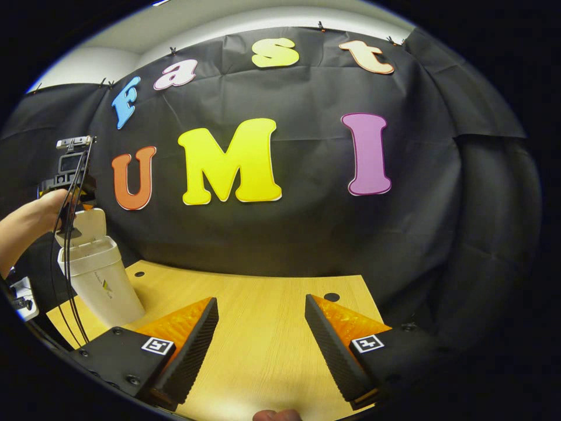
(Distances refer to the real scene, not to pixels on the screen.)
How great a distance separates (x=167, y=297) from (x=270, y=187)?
583 mm

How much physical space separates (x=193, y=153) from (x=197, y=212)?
247mm

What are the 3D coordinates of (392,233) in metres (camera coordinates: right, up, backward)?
(0.412, -0.088, -0.592)

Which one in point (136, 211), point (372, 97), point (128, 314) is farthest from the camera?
point (136, 211)

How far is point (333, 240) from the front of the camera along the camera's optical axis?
2.053 ft

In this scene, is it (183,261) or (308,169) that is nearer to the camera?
(308,169)

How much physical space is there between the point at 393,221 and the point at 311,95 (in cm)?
57.5

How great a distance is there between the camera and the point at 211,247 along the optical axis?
2.206ft

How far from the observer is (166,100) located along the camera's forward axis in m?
0.569

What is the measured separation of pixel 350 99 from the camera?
516mm

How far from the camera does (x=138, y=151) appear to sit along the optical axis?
0.617 meters

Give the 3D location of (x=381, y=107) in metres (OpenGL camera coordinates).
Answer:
(0.376, 0.419, -0.500)

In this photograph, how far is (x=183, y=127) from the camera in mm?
582

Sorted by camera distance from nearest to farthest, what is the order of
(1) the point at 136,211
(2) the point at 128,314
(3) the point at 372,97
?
(2) the point at 128,314, (3) the point at 372,97, (1) the point at 136,211

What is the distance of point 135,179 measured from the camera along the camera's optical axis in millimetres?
638

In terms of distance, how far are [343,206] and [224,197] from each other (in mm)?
395

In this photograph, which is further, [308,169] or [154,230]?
[154,230]

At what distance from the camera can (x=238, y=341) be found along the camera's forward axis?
1.189ft

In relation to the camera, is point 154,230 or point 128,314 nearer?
point 128,314

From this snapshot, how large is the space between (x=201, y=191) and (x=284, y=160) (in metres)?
0.308

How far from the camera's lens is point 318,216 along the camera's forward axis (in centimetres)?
59.9

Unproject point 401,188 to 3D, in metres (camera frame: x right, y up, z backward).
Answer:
(0.418, 0.088, -0.544)

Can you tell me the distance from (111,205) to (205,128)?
2.273ft
